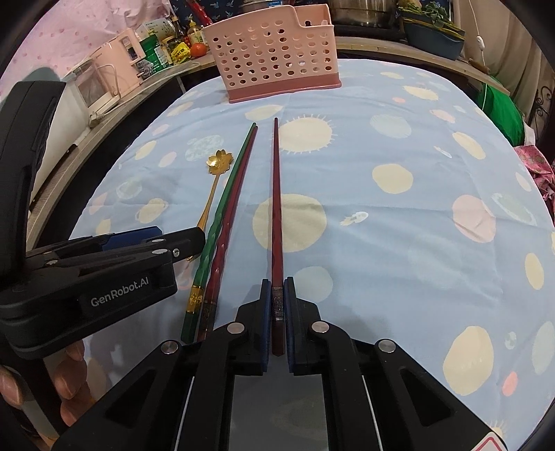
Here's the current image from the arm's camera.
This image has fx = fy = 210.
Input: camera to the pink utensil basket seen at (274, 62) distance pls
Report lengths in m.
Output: 0.239 m
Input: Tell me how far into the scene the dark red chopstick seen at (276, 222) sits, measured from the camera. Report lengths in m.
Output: 0.152 m
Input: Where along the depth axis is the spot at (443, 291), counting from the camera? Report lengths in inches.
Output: 4.0 in
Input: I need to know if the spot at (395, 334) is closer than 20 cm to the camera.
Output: yes
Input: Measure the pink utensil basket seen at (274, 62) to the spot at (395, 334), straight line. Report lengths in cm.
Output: 34.1 cm
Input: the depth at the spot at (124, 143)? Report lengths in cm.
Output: 47.6 cm
